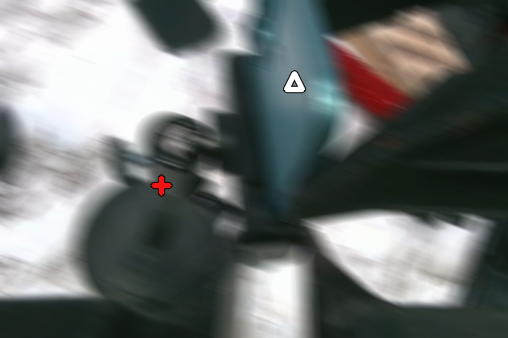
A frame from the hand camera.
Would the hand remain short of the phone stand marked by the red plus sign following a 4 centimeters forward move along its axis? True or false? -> false
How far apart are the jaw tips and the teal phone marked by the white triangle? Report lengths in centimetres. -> approx. 7.4 centimeters
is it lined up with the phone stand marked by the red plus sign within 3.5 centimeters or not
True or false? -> false
